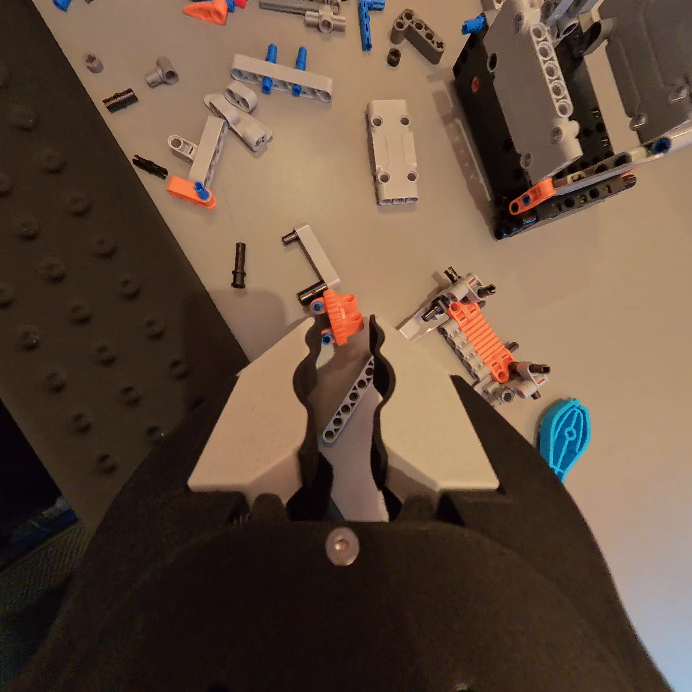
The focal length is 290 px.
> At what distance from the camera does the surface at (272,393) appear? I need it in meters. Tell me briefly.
It's about 0.086 meters away.
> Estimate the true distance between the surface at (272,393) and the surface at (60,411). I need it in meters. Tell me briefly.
The distance is about 0.115 meters.
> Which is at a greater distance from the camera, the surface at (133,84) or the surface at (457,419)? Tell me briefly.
The surface at (133,84), by depth.
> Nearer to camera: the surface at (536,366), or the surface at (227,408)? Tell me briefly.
That's the surface at (227,408).
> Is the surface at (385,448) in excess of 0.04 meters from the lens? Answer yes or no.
Yes.
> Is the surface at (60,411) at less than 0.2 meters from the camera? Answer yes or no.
Yes.
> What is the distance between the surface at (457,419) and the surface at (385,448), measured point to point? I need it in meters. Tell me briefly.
Roughly 0.022 meters.
